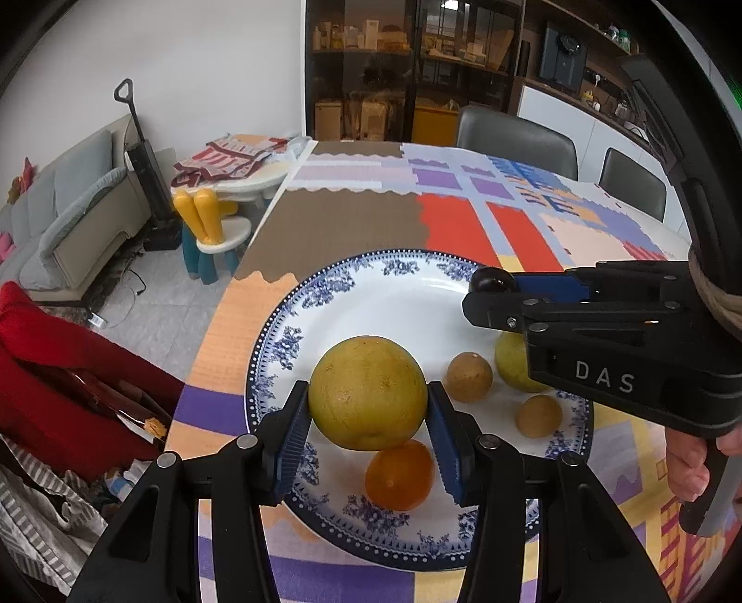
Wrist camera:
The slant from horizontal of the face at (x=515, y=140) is 61 degrees.
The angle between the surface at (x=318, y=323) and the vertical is 75 degrees.
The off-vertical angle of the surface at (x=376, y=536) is 75 degrees.
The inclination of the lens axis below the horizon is 46 degrees.
